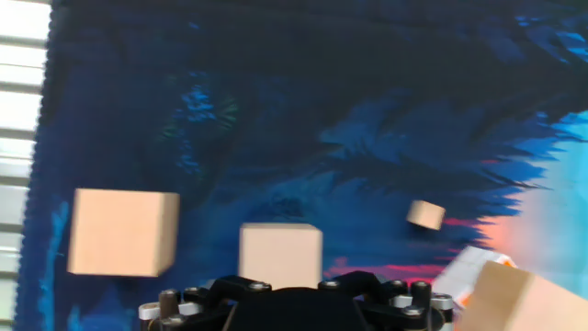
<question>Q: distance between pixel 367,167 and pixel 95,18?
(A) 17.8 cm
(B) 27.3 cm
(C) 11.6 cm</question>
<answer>(B)</answer>
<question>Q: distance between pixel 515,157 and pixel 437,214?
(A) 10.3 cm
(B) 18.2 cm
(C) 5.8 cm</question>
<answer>(A)</answer>
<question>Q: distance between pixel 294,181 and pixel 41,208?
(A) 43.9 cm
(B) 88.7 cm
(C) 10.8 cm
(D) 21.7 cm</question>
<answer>(D)</answer>
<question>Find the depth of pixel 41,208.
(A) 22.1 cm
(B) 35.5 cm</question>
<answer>(B)</answer>
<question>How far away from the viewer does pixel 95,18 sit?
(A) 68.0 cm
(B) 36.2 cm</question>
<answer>(B)</answer>
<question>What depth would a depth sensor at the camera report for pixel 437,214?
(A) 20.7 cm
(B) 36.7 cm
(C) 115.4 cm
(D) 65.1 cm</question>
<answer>(B)</answer>
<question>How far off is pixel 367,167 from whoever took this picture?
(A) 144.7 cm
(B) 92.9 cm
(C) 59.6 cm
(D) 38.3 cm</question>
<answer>(D)</answer>
